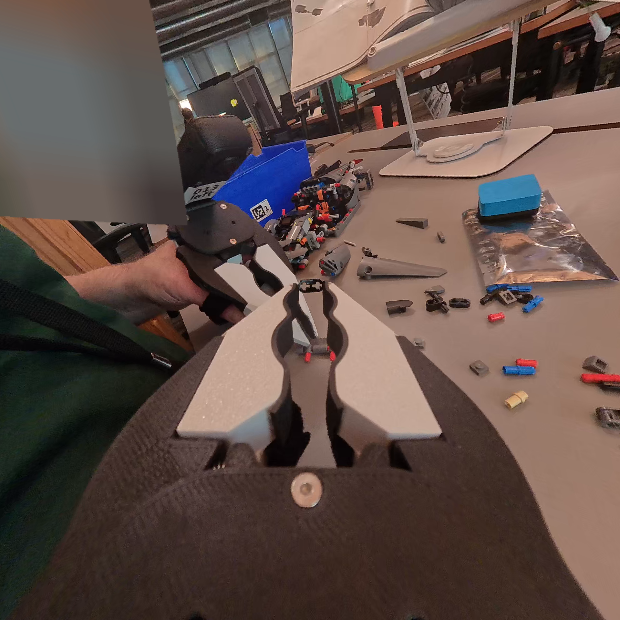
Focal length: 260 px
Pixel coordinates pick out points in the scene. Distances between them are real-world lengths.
- point-to-point distance the spot at pixel 186,337–the spot at pixel 315,125: 109.1 inches
- larger camera distance the spot at pixel 315,103 or the spot at pixel 22,401: the spot at pixel 315,103
- the spot at pixel 186,337 depth value: 33.1 inches
- the spot at pixel 495,541 depth (from camera): 1.7 inches
- distance camera to the spot at pixel 315,125: 106.3 inches
- the spot at pixel 540,345 depth value: 6.8 inches
- measured depth of the spot at pixel 82,354: 7.3 inches
- the spot at pixel 495,541 / the spot at pixel 82,354 distance: 9.5 inches
